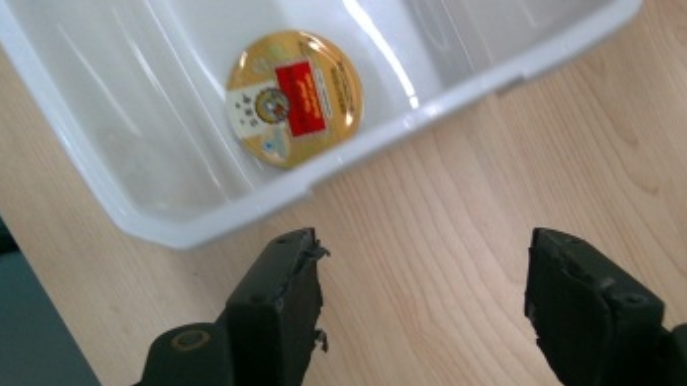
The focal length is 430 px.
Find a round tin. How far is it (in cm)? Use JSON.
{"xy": [292, 96], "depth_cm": 21.9}
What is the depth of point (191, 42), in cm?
23.5
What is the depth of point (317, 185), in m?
0.244
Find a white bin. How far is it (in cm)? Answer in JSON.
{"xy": [196, 232], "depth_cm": 24.2}
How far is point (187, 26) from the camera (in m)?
0.234
